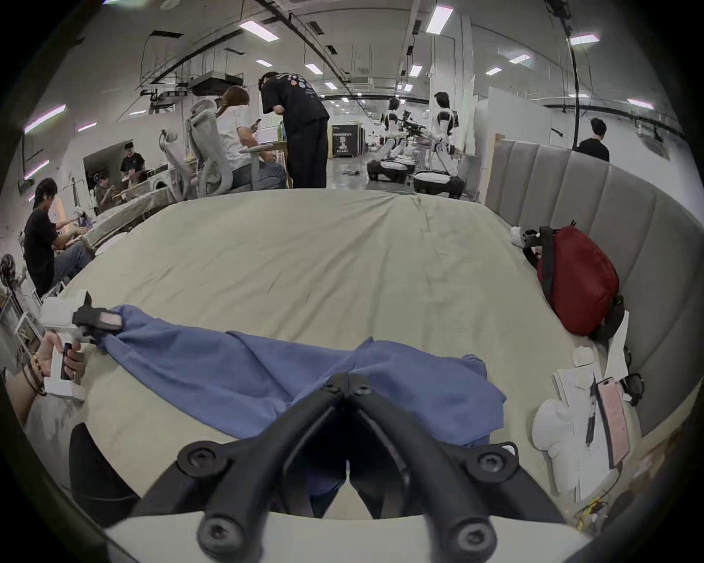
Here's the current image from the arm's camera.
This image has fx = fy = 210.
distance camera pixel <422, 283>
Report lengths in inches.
15 in
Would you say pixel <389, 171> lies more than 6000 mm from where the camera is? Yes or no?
No
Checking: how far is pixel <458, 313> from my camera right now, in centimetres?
31 cm
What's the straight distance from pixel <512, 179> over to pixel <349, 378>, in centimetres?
94 cm
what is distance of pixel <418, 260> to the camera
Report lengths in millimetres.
433 mm
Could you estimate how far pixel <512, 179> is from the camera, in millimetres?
608 mm
